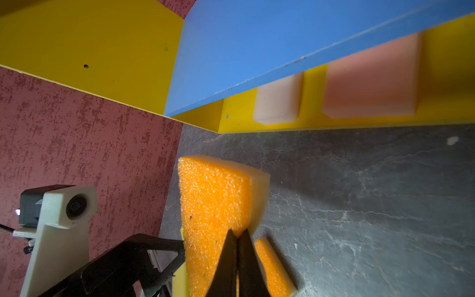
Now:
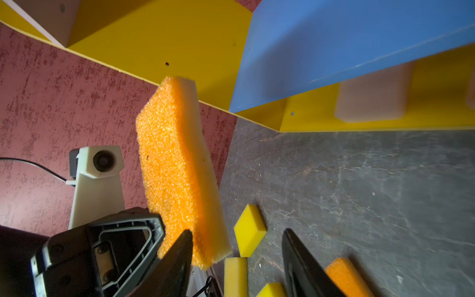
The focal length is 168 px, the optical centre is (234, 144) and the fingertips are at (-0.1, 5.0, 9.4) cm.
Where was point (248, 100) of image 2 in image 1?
[178, 105]
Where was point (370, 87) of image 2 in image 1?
[275, 96]
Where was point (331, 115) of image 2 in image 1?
[252, 118]
